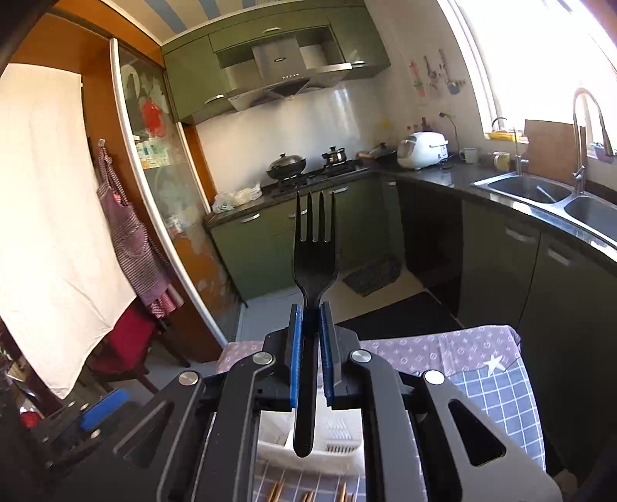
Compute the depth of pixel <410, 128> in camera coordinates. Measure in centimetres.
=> ~164.8 cm
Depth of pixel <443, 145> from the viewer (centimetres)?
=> ~114.9 cm
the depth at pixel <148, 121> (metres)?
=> ~1.031 m
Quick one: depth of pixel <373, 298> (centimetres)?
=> ~161.1 cm
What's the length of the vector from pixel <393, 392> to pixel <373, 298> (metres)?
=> ~1.635 m
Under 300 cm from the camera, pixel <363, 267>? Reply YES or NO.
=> YES
